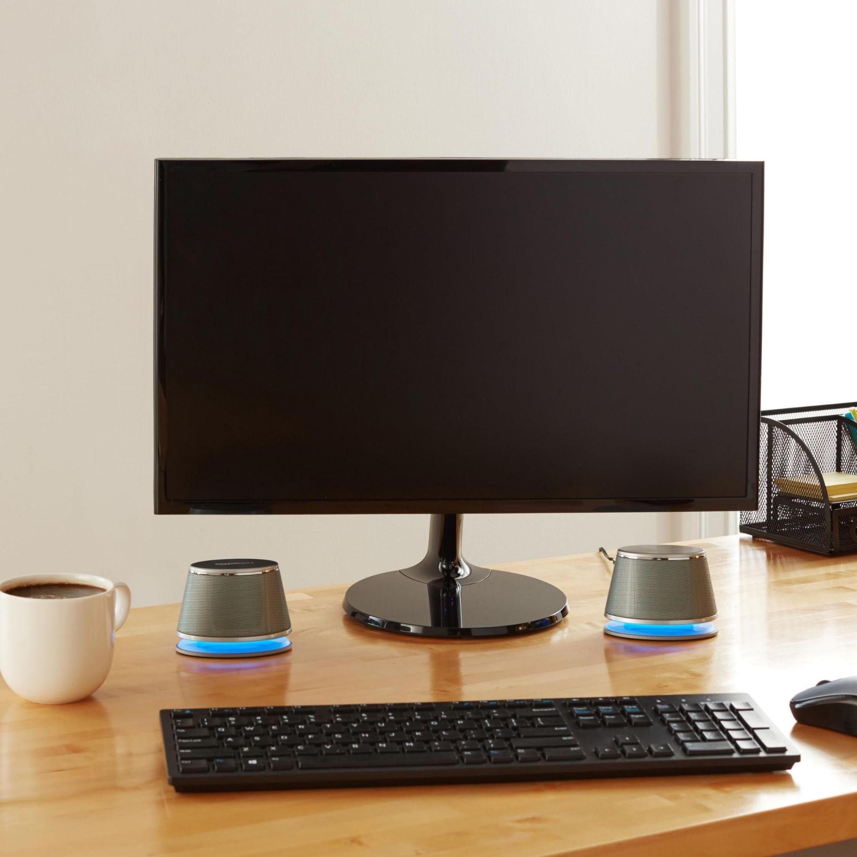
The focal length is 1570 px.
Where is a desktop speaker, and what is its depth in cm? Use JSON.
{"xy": [233, 610], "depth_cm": 129.1}
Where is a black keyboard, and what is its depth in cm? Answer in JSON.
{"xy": [469, 741], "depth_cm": 108.7}
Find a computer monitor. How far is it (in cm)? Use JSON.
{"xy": [455, 352], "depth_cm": 135.8}
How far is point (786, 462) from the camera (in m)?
1.630
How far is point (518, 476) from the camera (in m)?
1.370
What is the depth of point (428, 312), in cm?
135.2
